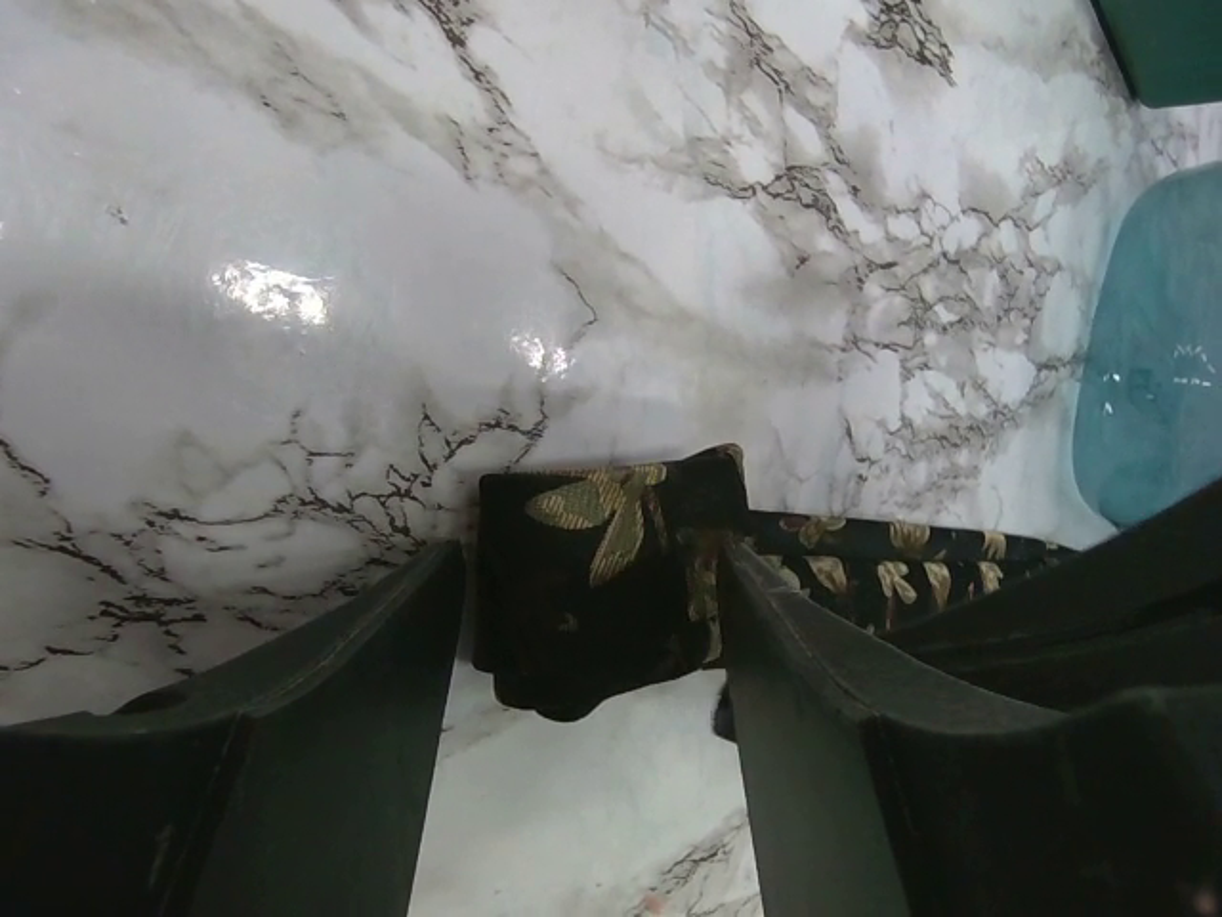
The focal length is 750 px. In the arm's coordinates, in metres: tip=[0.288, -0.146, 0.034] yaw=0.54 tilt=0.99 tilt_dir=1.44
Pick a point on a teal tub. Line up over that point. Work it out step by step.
Teal tub: at (1156, 365)
Spot straight below the gripper: (584, 561)
Error right in the image ≈ 0.378 m
Error up in the image ≈ 0.032 m
Image right, in the arm's axes = (cos(yaw), sin(yaw)) = (cos(0.54), sin(0.54)) = (0.858, 0.514)
Image up, in the arm's axes = (-sin(yaw), cos(yaw)) = (-0.514, 0.858)
Move = error right · image right + error up · image up = 0.378 · (0.858, 0.514) + 0.032 · (-0.514, 0.858) = (0.308, 0.222) m
Target = tip + move = (0.288, -0.146) + (0.308, 0.222) = (0.596, 0.076) m
Length of the move = √(0.308² + 0.222²) = 0.380 m
Lined up before moving (within 0.02 m)? 0.380 ≥ 0.02, so no
